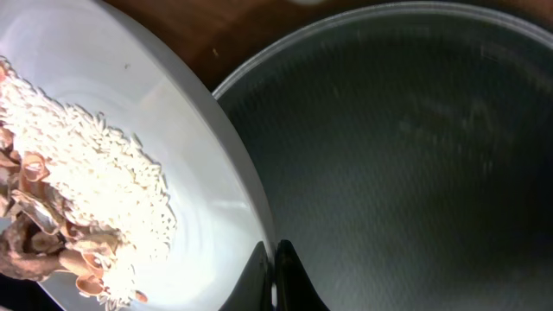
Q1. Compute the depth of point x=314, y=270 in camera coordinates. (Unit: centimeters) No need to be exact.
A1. Around 23 cm.

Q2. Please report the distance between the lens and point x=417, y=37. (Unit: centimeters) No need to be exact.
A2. Around 19 cm.

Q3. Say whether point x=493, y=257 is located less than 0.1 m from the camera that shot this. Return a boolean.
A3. False

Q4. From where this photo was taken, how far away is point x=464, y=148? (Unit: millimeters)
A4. Around 207 mm.

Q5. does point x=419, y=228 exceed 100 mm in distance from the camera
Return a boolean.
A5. True

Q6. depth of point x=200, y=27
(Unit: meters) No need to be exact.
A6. Around 0.20 m.

